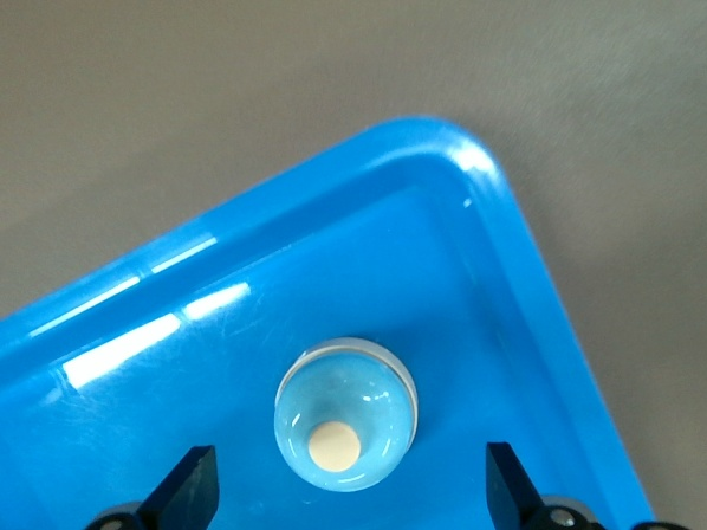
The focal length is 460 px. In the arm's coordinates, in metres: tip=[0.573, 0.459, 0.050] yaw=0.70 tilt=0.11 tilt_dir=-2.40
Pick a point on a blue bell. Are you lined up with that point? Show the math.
Blue bell: pixel (345, 427)
Where the gripper would land: (354, 440)
Offset right in the picture ≈ -0.003 m
Offset up in the picture ≈ 0.004 m
Picture right, in the arm's axes = (cos(yaw), sin(yaw)) = (cos(0.70), sin(0.70)) = (0.765, 0.644)
Picture up, in the arm's axes = (-sin(yaw), cos(yaw)) = (-0.644, 0.765)
Move = offset right · picture right + offset up · picture up = -0.003 · (0.765, 0.644) + 0.004 · (-0.644, 0.765) = (-0.005, 0.001) m
New position = tip + move = (0.573, 0.459) + (-0.005, 0.001) = (0.568, 0.460) m
Distance to move = √((-0.005)² + 0.001²) = 0.005 m
Lined up (within 0.02 m)? 0.005 < 0.02, so yes
